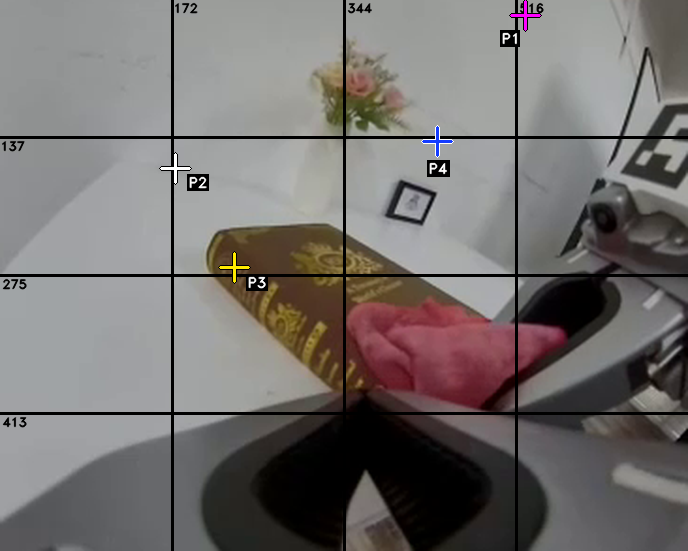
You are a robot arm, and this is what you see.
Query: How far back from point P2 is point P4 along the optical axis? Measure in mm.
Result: 230 mm
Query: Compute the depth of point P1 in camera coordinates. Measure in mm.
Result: 595 mm
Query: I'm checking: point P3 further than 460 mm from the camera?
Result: No
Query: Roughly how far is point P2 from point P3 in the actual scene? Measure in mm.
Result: 422 mm
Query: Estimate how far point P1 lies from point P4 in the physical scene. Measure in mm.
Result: 568 mm
